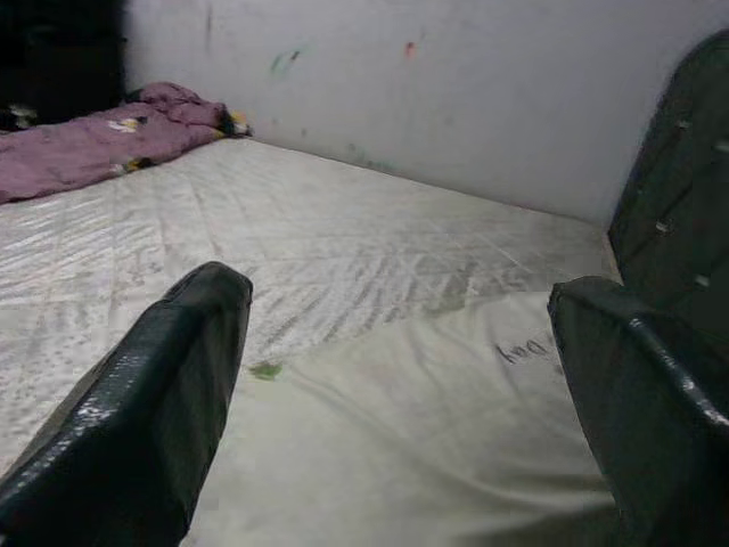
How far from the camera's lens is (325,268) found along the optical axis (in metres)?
0.938

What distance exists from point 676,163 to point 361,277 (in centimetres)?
67.2

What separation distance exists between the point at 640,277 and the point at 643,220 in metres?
0.174

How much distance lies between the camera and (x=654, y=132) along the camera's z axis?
115.9cm

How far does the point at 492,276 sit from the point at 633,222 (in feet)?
1.275

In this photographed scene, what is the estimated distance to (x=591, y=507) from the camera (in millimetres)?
408

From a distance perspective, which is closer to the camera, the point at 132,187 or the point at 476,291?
the point at 476,291

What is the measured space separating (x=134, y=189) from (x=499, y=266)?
2.964ft

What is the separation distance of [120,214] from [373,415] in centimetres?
85.7

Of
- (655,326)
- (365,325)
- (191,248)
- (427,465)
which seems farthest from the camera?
(191,248)

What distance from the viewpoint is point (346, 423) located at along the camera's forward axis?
0.408m

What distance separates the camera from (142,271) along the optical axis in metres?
0.839

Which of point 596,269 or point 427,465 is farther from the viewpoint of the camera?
point 596,269

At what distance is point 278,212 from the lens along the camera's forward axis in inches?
45.13

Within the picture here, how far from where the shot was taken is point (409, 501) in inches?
13.93

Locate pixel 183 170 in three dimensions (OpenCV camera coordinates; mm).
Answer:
(-517, -270, 1313)

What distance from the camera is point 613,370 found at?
0.255 ft

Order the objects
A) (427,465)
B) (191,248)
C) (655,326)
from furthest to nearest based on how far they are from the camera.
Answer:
(191,248)
(427,465)
(655,326)

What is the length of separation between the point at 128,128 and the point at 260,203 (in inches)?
24.33

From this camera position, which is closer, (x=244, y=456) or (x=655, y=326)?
(x=655, y=326)

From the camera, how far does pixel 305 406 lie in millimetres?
431

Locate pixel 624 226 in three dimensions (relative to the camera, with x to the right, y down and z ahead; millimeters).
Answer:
(646, -99, 1161)

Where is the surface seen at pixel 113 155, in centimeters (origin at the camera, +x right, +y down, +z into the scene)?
(-69.7, -30.3, 127.5)
